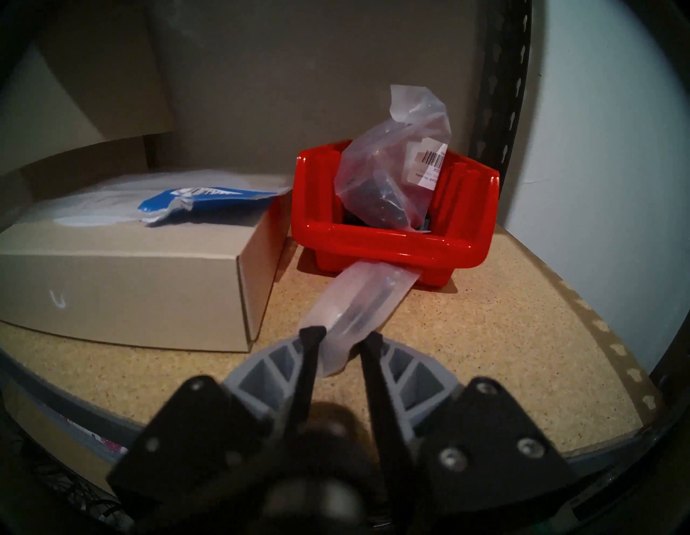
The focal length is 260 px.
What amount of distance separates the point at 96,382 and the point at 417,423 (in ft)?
0.402

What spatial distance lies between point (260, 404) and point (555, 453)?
7.5 centimetres

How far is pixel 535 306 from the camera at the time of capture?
0.151 metres

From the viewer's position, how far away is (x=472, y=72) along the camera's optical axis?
27.4 cm

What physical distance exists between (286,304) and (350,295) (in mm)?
38

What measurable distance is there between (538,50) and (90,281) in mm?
467

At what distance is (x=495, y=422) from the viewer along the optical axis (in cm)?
6.1

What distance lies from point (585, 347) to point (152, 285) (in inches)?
8.16

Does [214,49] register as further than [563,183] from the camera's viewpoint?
No

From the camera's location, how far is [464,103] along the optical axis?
0.962ft

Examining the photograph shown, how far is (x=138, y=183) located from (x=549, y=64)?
0.466m

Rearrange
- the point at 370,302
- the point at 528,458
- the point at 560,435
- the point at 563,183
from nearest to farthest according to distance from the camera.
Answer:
the point at 528,458 → the point at 560,435 → the point at 370,302 → the point at 563,183

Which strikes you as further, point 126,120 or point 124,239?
point 126,120

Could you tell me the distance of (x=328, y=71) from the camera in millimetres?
288

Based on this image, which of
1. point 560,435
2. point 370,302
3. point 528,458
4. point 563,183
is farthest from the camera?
point 563,183

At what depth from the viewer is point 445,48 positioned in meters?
0.264

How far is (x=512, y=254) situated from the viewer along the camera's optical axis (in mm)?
216

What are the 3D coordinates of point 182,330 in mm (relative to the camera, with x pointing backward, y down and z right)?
(-101, 26, -66)

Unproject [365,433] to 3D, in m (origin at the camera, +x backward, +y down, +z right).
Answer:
(-0.084, 0.057, 0.008)

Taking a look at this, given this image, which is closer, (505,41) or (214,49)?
(505,41)

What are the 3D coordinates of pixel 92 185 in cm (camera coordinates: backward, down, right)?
(-17.9, -6.7, -20.7)

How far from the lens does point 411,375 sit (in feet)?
0.283

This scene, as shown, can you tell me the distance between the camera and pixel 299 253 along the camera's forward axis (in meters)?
0.194
